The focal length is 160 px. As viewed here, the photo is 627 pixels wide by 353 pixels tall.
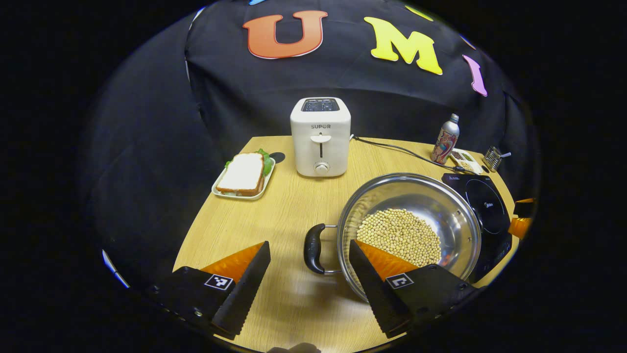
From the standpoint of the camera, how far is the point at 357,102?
0.48 meters

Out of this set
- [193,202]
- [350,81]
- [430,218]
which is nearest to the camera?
[430,218]

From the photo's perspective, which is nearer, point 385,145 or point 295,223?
point 295,223

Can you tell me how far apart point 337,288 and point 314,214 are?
0.512 feet

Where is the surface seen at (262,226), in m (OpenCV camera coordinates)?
(-0.091, 0.098, 0.266)

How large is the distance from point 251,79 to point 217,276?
606 millimetres

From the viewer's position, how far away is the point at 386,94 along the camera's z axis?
0.45m

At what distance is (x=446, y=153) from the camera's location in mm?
339

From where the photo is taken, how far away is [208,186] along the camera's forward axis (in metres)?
0.57

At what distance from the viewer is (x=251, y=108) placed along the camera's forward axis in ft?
1.65

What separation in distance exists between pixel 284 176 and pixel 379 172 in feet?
0.78

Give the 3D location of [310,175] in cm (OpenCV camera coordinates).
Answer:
(-0.3, -1.0, 34.8)

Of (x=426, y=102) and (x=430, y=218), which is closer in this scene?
(x=430, y=218)

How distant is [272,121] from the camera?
0.54 metres

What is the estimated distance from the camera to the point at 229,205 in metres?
0.30

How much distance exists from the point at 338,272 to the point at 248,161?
0.32 m

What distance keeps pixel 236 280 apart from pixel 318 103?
41.4cm

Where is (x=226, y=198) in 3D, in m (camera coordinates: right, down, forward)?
(-0.197, 0.051, 0.316)

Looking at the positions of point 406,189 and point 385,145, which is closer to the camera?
point 406,189

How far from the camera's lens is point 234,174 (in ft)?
1.06

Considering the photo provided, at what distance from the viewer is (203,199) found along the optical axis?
0.56 meters

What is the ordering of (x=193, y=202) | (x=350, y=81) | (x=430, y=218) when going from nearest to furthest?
(x=430, y=218) < (x=350, y=81) < (x=193, y=202)

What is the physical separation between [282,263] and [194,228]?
0.689 ft
